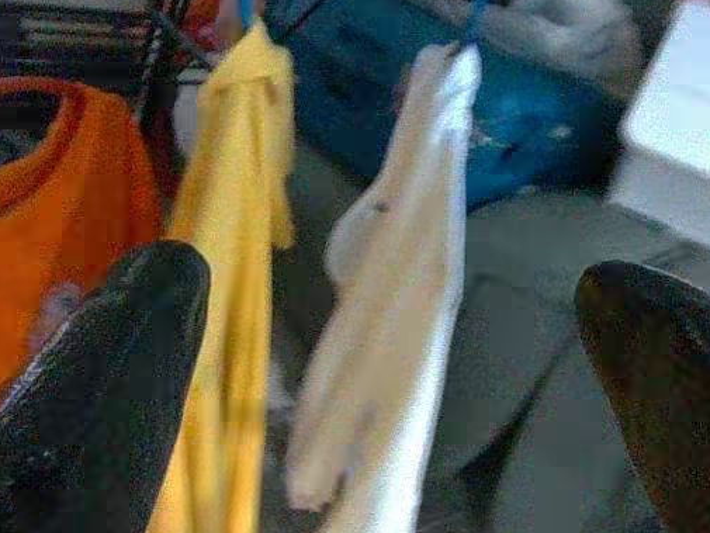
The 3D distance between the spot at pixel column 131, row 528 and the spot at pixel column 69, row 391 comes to 0.02 meters.
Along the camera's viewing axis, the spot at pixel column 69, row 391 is 0.06 meters out.
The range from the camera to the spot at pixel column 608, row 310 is 0.09 meters.
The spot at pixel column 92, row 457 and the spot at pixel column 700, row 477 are 0.07 meters apart.
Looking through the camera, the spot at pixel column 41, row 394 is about 0.06 meters away.
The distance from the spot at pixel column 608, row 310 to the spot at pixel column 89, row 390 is 0.08 meters.
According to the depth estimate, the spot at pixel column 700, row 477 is 0.07 meters from the camera.
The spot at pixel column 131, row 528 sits 0.07 meters from the camera.
